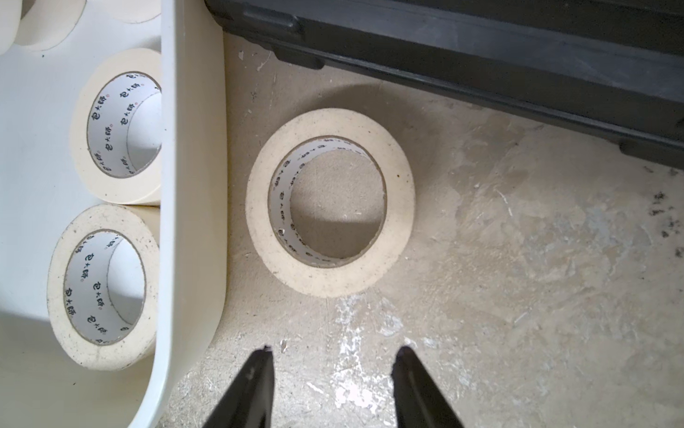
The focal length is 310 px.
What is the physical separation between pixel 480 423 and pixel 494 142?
0.561 ft

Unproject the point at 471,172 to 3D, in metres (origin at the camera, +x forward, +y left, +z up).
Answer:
(0.218, -0.088, 0.027)

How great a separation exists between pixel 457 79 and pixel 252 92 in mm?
162

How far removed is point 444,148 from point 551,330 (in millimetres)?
126

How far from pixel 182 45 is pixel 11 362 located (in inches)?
13.07

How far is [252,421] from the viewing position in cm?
7.8

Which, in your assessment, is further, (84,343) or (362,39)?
(84,343)

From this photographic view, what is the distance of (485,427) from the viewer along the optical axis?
0.713 ft

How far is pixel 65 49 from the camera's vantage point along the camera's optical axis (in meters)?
0.298

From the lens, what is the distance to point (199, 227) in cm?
19.2

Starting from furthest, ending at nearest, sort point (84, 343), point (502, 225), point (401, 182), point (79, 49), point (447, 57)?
point (79, 49), point (84, 343), point (502, 225), point (401, 182), point (447, 57)

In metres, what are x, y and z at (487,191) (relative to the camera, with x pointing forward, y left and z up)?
(0.216, -0.098, 0.015)

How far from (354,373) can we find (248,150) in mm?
178

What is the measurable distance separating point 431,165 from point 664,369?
170 millimetres

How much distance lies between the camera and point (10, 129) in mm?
312

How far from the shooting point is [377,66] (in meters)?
0.190

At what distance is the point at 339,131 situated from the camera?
0.201 m

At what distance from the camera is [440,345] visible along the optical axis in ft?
0.731

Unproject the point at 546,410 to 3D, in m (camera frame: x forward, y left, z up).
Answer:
(0.210, -0.126, -0.112)

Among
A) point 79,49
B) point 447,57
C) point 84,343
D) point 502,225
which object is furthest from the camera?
point 79,49

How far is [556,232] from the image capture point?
20.8 cm

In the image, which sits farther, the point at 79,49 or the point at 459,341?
the point at 79,49

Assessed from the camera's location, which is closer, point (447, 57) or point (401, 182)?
point (447, 57)
